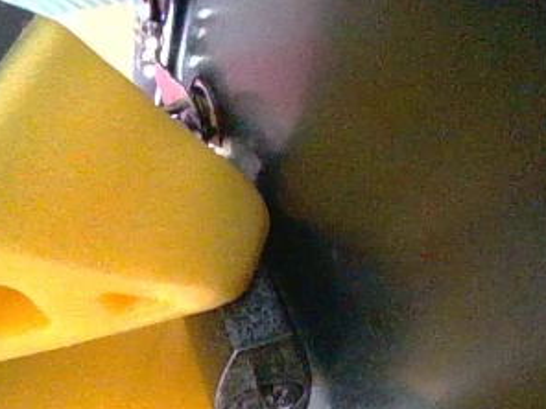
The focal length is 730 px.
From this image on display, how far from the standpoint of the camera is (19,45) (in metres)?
0.093

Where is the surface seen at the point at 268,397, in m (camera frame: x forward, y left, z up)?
(0.094, 0.001, -0.025)

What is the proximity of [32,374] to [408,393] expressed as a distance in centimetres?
6.7

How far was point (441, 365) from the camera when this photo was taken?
0.071 metres

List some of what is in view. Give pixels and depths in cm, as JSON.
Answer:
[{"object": "padlock", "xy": [261, 376], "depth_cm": 9.1}]

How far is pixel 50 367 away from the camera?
0.118 meters

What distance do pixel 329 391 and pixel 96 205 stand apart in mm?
41

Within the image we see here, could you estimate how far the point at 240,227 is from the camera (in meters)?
0.095

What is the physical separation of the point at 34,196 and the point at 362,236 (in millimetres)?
36

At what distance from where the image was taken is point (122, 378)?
0.378 ft

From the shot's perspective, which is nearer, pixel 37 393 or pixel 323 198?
pixel 323 198

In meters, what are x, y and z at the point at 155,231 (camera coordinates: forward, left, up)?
(0.087, 0.014, -0.003)

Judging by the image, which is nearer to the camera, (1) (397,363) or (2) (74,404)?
(1) (397,363)

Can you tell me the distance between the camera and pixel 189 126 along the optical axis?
12.4 centimetres

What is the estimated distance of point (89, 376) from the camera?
11.6cm

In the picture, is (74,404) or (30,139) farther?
(74,404)

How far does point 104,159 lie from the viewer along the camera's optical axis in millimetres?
87

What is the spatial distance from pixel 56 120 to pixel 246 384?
40 millimetres
